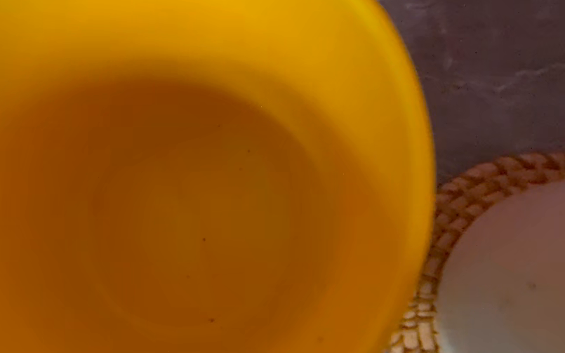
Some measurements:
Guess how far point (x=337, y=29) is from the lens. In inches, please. 3.1 in
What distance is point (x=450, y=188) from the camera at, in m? 0.188 m
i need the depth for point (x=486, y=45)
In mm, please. 203 mm
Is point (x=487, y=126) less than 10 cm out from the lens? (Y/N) N
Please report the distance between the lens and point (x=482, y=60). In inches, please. 7.9 in
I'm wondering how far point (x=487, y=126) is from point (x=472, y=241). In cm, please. 5.0 cm
